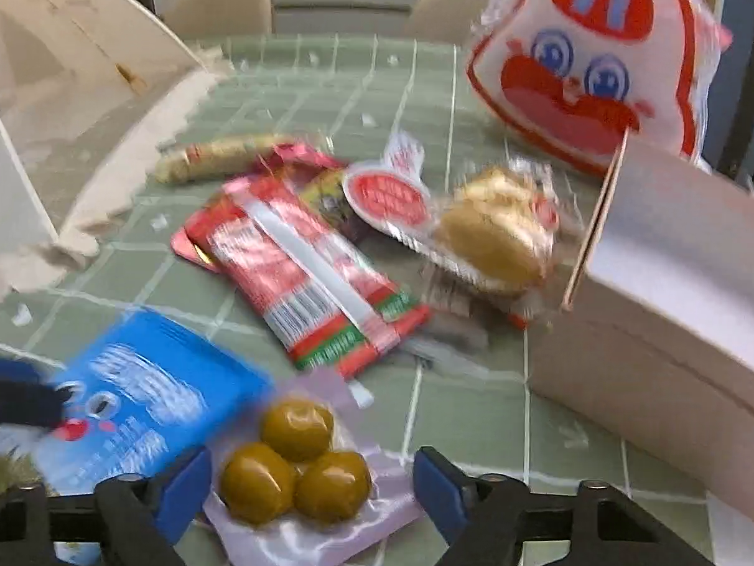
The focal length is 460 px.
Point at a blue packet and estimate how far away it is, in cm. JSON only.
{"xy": [153, 389], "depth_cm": 17.5}
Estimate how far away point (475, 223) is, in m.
0.199
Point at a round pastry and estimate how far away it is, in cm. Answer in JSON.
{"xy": [298, 428], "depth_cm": 16.1}
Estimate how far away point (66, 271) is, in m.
0.265
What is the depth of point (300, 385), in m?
0.200
